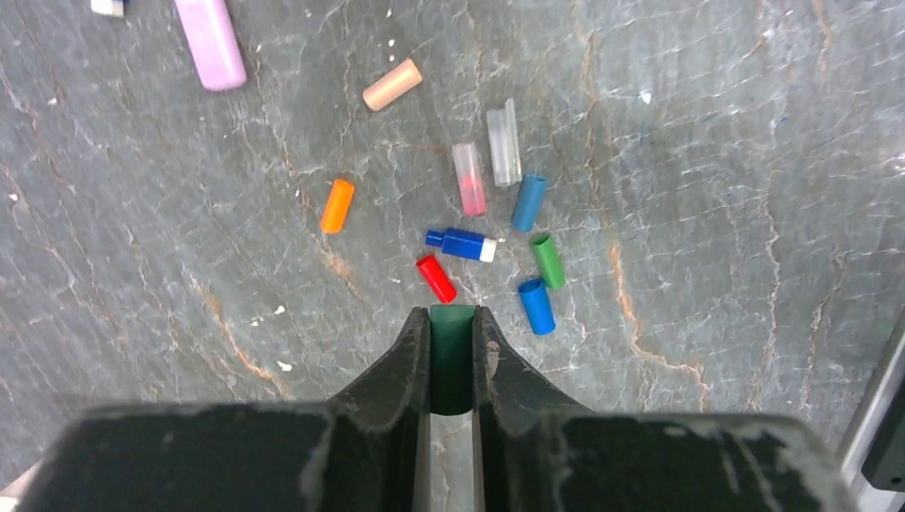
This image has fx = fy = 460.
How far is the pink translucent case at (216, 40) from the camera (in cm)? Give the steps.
Actual size ~ 2.2 cm
Edges: (190, 48), (234, 35)
Size in the image = sqrt((234 - 190)**2 + (48 - 35)**2) = 46 px
Distance from the camera = focal length * actual size / size in the image = 460 * 2.2 / 46 = 22.0 cm
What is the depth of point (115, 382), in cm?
35.6
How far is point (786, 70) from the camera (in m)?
0.22
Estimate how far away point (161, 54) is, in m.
0.25
